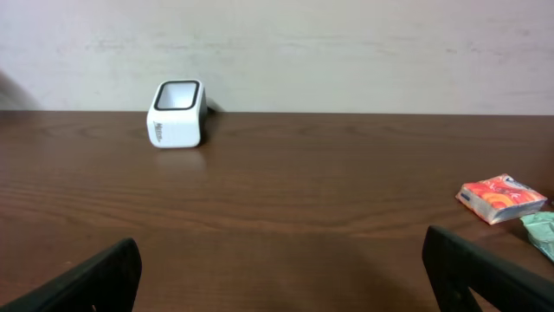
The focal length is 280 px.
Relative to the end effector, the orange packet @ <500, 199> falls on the right.
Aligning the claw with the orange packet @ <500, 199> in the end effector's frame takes 10.1 inches to the right and 4.2 inches down.
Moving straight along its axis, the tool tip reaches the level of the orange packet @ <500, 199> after 7.7 inches.
